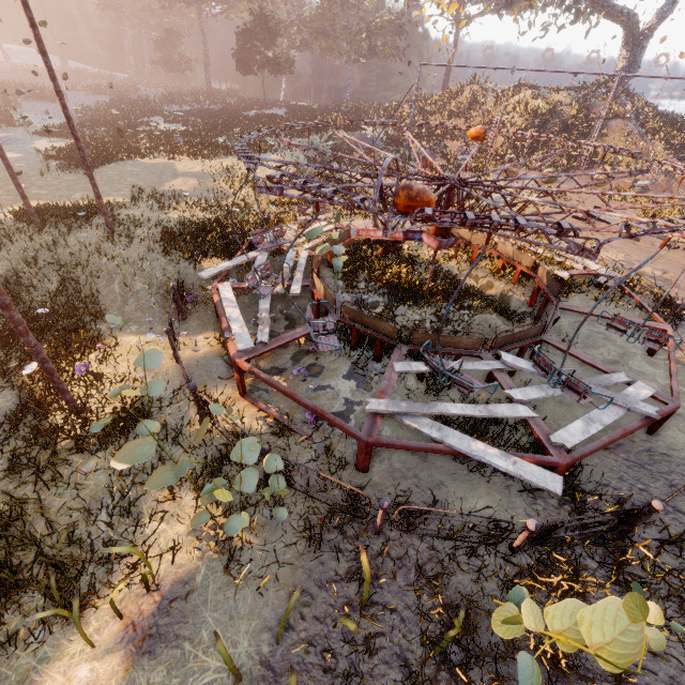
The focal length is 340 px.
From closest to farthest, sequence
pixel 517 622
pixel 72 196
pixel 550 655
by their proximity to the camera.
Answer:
pixel 517 622 → pixel 550 655 → pixel 72 196

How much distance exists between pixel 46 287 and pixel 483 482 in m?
12.1

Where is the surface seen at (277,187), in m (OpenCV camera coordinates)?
(-1.11, -2.65, 5.87)

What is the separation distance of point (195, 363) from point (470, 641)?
7.33 m

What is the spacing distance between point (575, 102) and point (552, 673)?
3841cm

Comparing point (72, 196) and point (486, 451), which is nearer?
point (486, 451)

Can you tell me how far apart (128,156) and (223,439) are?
20281 millimetres

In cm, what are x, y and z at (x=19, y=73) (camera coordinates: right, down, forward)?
(-5200, -4337, 5519)

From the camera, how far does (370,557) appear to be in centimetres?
511

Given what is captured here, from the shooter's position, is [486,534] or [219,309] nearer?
[486,534]

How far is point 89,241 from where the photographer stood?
10992mm

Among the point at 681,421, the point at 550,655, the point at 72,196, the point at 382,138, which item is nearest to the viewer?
the point at 550,655

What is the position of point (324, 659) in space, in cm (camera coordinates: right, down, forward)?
(-21, 385, 415)

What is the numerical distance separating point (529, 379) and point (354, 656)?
7.04 metres

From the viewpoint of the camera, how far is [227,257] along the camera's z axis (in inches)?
454

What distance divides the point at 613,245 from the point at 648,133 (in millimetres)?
21352

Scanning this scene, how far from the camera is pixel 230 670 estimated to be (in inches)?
142

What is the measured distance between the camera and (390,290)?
10070 mm

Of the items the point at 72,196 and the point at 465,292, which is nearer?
the point at 465,292

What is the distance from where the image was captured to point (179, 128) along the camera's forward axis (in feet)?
88.0

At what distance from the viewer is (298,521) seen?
18.2 feet

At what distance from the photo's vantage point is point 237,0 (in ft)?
158

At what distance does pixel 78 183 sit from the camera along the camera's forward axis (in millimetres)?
15797
